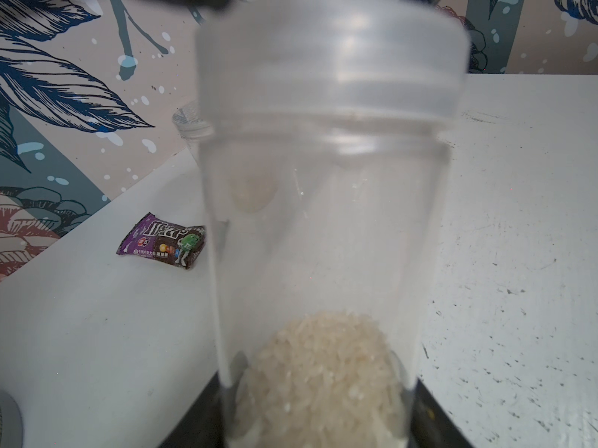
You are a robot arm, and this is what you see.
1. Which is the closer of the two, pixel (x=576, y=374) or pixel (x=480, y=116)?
Pixel (x=576, y=374).
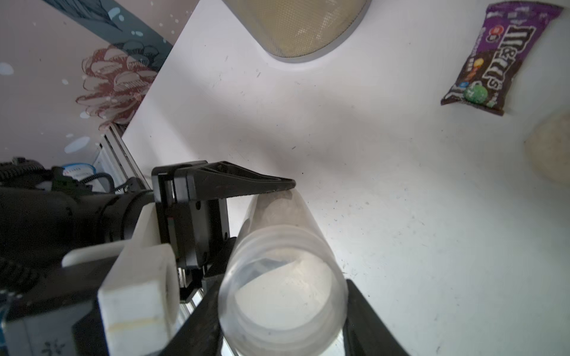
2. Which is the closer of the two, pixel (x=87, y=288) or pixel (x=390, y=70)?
Pixel (x=87, y=288).
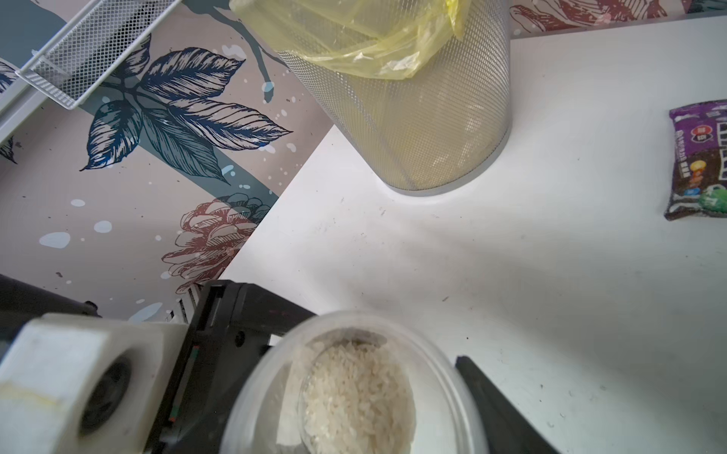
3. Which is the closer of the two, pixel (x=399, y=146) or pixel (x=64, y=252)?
Pixel (x=399, y=146).
